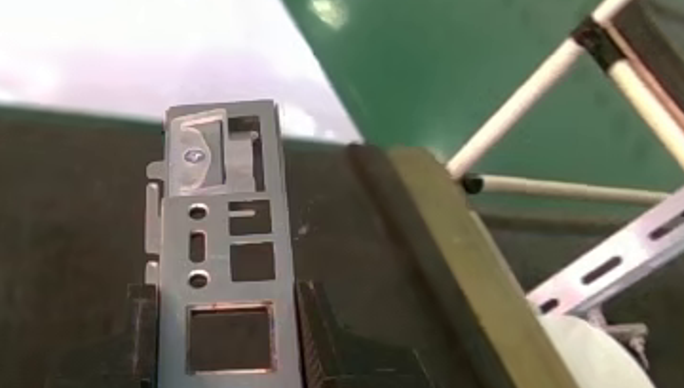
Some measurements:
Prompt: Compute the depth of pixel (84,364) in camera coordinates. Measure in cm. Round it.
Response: 13 cm

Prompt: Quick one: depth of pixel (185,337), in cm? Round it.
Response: 15 cm

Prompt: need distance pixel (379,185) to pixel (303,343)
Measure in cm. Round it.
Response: 26 cm

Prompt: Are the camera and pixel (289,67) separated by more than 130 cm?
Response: no

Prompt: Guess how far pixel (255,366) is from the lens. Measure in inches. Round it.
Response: 6 in

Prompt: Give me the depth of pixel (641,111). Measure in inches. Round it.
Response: 38 in

